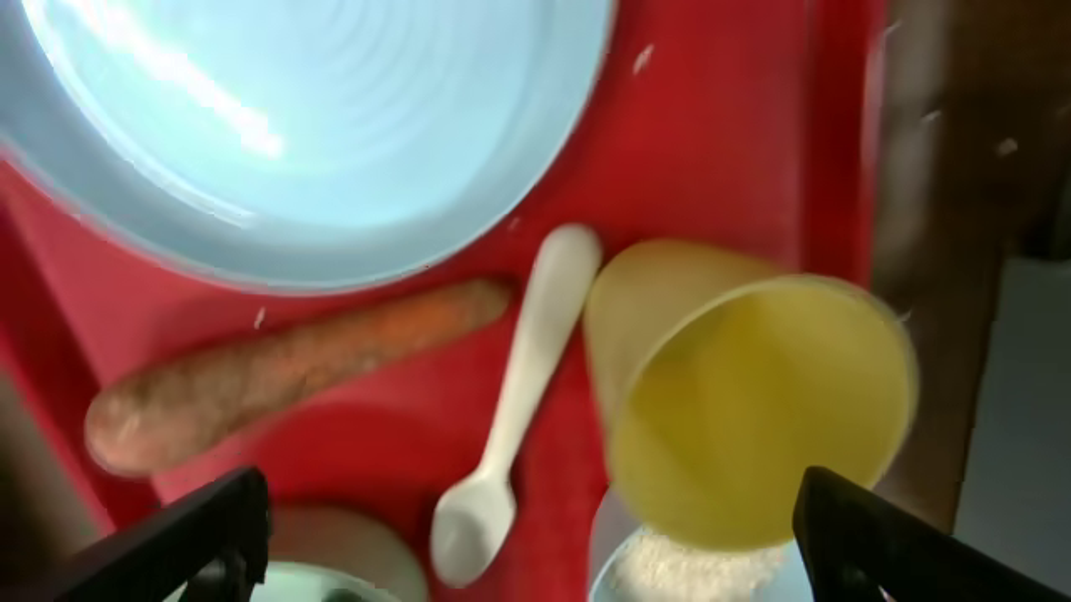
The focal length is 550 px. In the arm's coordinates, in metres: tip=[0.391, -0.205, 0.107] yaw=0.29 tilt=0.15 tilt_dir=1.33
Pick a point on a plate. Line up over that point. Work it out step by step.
Plate: at (295, 141)
Where the gripper would land: (512, 305)
Gap right in the image ≈ -0.070 m
Gap up in the image ≈ 0.055 m
Image right, in the arm's axes = (cos(yaw), sin(yaw)) = (cos(0.29), sin(0.29)) = (0.958, 0.286)
Image up, in the arm's axes = (-sin(yaw), cos(yaw)) = (-0.286, 0.958)
Move = gap right × image right + gap up × image up = -0.070 × (0.958, 0.286) + 0.055 × (-0.286, 0.958) = (-0.083, 0.033) m
Target = tip + move = (0.391, -0.205) + (-0.083, 0.033) = (0.308, -0.172) m
Length of the move = √((-0.083)² + 0.033²) = 0.089 m
Lined up before moving (within 0.02 m)? 0.089 ≥ 0.02, so no
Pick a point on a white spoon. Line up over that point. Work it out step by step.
White spoon: at (477, 504)
Where the gripper would land: (512, 305)
Gap right in the image ≈ -0.015 m
Gap up in the image ≈ -0.088 m
Image right, in the arm's axes = (cos(yaw), sin(yaw)) = (cos(0.29), sin(0.29)) = (0.958, 0.286)
Image up, in the arm's axes = (-sin(yaw), cos(yaw)) = (-0.286, 0.958)
Move = gap right × image right + gap up × image up = -0.015 × (0.958, 0.286) + (-0.088) × (-0.286, 0.958) = (0.011, -0.089) m
Target = tip + move = (0.391, -0.205) + (0.011, -0.089) = (0.402, -0.294) m
Length of the move = √(0.011² + (-0.089)²) = 0.090 m
Lined up before moving (within 0.02 m)? 0.090 ≥ 0.02, so no
